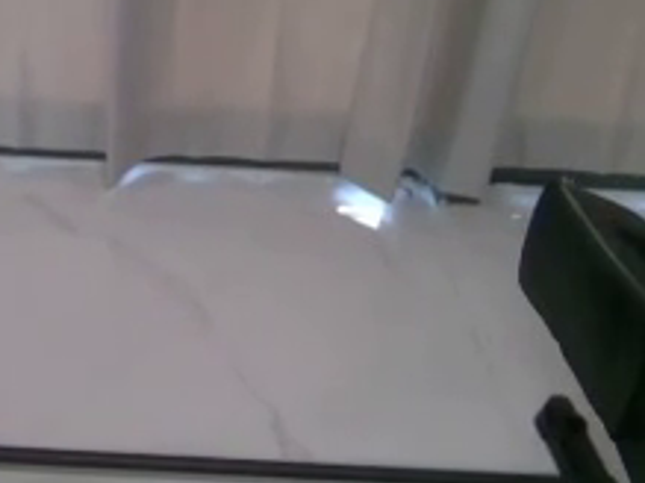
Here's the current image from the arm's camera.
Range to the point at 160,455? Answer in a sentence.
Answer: From the viewpoint of this photo, the point at 160,455 is 1.051 metres away.
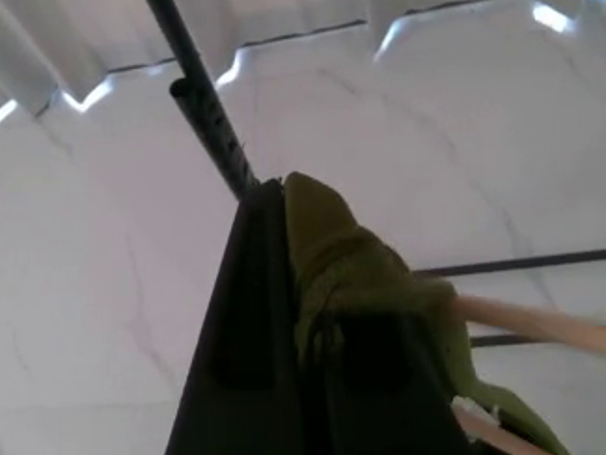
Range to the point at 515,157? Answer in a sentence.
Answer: From the viewpoint of this photo, the point at 515,157 is 1.305 metres away.
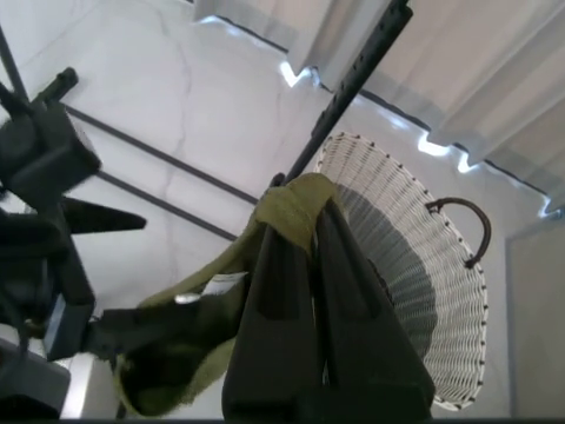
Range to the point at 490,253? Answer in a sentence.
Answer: From the viewpoint of this photo, the point at 490,253 is 1.393 metres away.
